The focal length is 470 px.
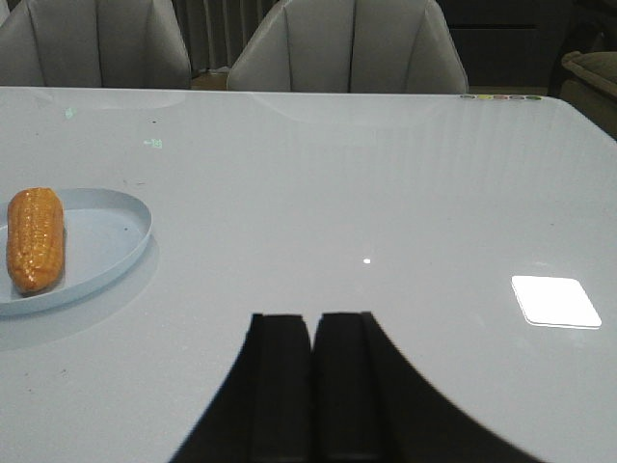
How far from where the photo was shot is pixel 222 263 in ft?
1.365

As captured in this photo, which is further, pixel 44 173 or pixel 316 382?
pixel 44 173

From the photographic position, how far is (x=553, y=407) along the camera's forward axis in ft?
0.947

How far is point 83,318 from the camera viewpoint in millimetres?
357

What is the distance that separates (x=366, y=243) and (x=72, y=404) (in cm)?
26.5

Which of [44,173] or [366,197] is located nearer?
[366,197]

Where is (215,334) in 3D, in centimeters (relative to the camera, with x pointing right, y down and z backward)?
(-6.5, 8.2, -34.2)

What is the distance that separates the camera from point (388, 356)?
9.0cm

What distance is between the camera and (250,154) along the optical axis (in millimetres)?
628

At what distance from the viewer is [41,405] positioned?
29.1 centimetres

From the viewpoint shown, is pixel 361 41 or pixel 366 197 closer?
pixel 366 197

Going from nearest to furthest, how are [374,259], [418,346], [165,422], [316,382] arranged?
[316,382], [165,422], [418,346], [374,259]

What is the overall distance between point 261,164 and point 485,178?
0.271 meters

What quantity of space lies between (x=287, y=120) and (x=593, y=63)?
1193mm

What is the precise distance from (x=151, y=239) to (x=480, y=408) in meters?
0.314

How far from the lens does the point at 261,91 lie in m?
0.978

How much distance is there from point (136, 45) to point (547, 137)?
2.994 feet

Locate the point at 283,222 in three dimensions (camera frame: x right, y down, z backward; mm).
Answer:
(-22, 2, -477)

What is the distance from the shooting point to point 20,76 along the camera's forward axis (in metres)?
1.097

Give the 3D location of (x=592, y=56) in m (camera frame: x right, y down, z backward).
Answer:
(0.891, -0.509, -1.486)

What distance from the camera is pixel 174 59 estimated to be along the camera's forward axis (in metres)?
1.060

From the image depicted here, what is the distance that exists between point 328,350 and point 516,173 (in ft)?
1.795

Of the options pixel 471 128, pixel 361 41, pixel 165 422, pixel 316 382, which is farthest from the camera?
pixel 361 41
